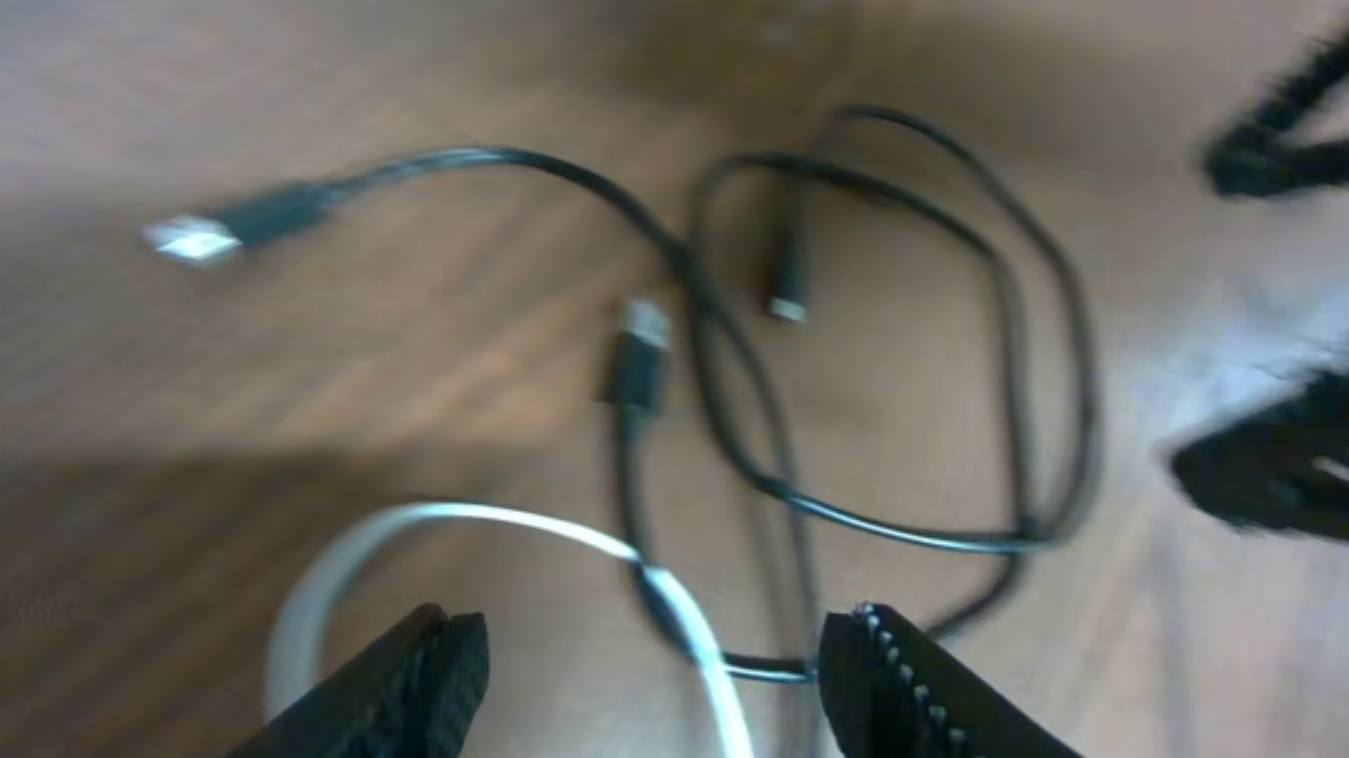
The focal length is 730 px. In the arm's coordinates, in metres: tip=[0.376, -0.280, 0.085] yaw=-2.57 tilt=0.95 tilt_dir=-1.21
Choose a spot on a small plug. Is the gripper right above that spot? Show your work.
Small plug: at (198, 238)
Going straight down, the gripper lands at: (544, 693)
Offset right in the picture ≈ -0.103 m
Offset up in the picture ≈ 0.109 m
Picture right, in the arm's axes = (cos(yaw), sin(yaw)) = (cos(-2.57), sin(-2.57)) = (-0.841, -0.541)
Picture up, in the arm's axes = (-sin(yaw), cos(yaw)) = (0.541, -0.841)
Move = offset right × picture right + offset up × picture up = -0.103 × (-0.841, -0.541) + 0.109 × (0.541, -0.841) = (0.146, -0.036) m
New position = tip + move = (0.376, -0.280) + (0.146, -0.036) = (0.522, -0.316) m
Length of the move = √(0.146² + (-0.036)²) = 0.150 m
Lined up (within 0.02 m)? 0.150 ≥ 0.02, so no
